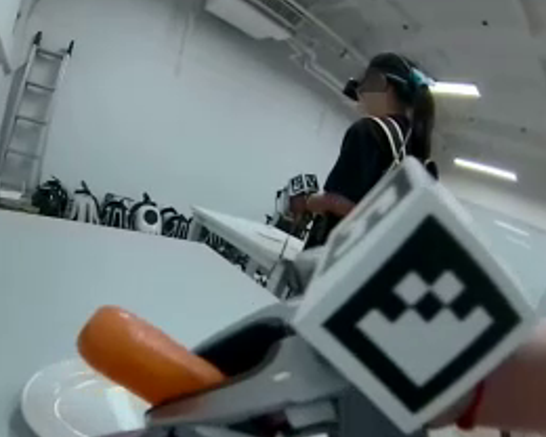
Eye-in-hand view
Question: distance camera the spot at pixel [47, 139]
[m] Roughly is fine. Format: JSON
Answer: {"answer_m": 2.6}

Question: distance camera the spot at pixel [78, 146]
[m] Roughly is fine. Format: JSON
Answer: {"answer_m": 2.9}

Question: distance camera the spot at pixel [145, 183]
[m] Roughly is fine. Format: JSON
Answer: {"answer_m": 3.4}

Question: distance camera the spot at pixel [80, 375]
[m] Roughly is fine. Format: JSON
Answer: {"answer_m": 0.2}

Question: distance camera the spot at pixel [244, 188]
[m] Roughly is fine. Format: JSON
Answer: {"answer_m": 4.3}

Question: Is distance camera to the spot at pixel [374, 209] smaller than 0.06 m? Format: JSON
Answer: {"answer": false}

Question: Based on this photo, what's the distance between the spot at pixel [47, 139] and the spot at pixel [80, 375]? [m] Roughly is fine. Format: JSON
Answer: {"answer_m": 3.3}

